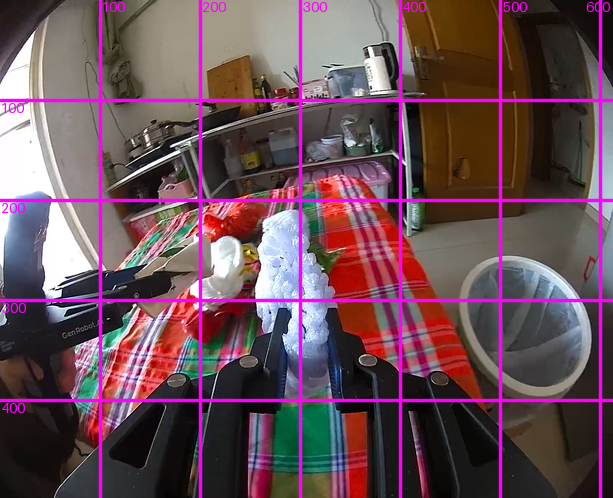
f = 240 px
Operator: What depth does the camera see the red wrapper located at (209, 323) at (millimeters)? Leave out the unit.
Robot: 238
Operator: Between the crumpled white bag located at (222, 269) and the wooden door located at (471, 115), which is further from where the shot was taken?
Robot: wooden door
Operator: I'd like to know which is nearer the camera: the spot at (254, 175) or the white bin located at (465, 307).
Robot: white bin located at (465, 307)
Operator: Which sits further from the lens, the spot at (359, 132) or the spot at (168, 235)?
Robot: spot at (359, 132)
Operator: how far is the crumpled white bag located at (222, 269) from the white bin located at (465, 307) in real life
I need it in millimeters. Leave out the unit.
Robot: 296
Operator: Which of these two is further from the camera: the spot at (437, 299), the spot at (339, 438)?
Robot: spot at (437, 299)
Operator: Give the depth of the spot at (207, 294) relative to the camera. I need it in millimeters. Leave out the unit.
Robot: 230
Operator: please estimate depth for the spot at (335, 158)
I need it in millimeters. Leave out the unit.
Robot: 1229
